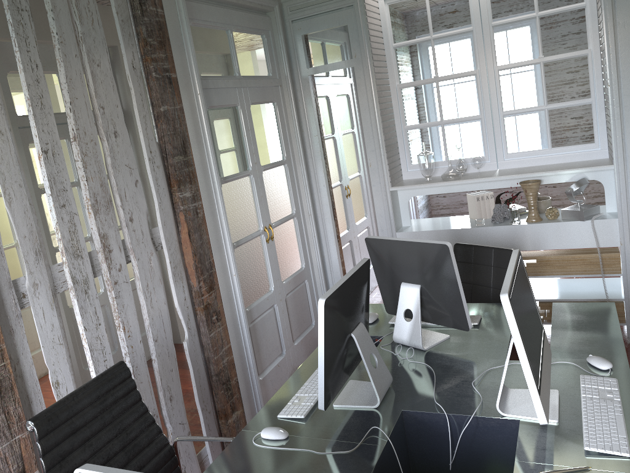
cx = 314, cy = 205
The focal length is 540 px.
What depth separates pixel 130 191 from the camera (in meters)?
2.63

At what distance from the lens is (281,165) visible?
405cm

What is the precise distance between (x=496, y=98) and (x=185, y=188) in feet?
7.77

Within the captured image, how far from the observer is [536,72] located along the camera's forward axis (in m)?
3.85

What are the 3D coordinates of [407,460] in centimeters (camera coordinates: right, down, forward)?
(33, 92, 197)

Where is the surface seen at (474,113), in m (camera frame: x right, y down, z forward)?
(1.19, -0.69, 4.07)

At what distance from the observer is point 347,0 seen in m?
3.90

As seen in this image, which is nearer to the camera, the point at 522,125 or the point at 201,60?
the point at 201,60

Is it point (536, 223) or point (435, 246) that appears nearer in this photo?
point (435, 246)

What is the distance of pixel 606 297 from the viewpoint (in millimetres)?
3559

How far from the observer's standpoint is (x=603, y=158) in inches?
148

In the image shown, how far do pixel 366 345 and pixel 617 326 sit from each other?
1.12m

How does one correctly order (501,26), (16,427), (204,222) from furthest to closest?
(501,26), (204,222), (16,427)

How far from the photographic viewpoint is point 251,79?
3.71 metres

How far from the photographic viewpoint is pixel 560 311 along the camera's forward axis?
2561 mm

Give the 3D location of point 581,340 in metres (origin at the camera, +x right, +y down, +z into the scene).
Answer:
(1.10, 0.55, 2.24)

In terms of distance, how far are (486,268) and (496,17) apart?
1.87m

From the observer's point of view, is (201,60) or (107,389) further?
(201,60)

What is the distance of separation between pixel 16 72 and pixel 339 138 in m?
2.65

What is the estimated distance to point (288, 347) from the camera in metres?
3.88

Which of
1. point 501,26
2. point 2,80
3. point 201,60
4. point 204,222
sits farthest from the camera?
point 501,26

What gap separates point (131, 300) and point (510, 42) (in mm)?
3061

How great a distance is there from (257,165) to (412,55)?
151 cm
